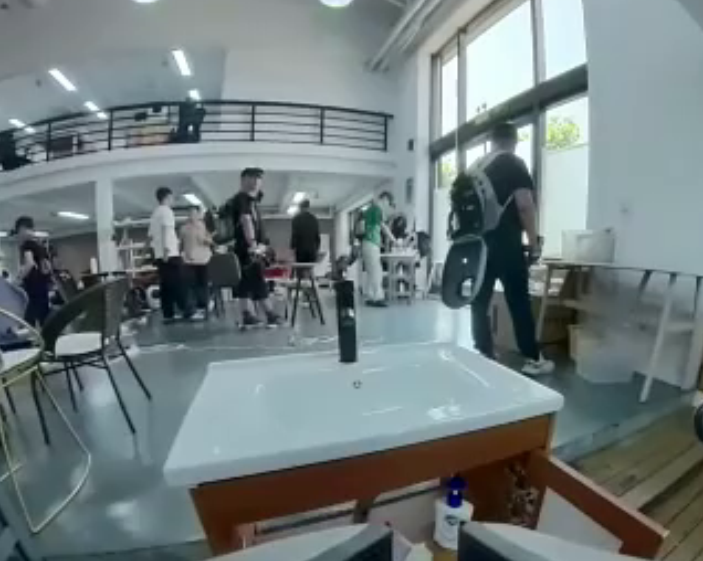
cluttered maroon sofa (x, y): no cluttered maroon sofa in this image
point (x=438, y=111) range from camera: 5.4 m
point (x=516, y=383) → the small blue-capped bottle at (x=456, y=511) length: 0.3 m
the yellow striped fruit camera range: yellow striped fruit not visible
